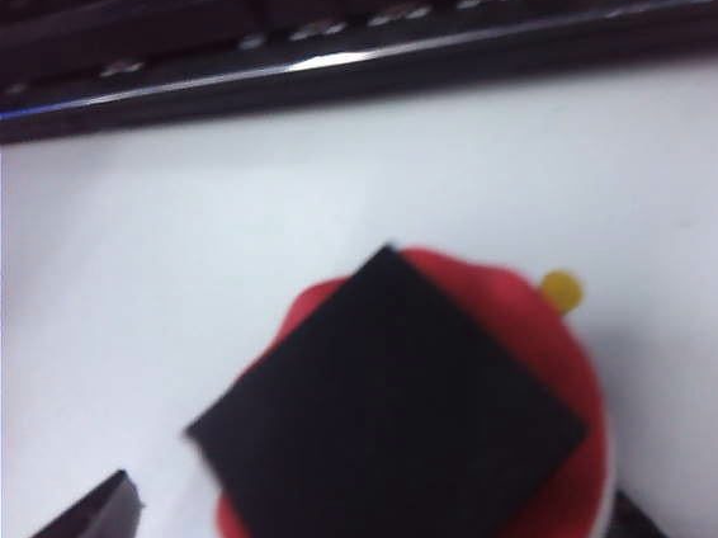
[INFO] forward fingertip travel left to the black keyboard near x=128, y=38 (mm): 117
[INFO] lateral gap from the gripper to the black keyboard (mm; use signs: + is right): -78
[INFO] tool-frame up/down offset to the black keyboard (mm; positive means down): -46
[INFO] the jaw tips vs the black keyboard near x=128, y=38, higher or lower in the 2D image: lower
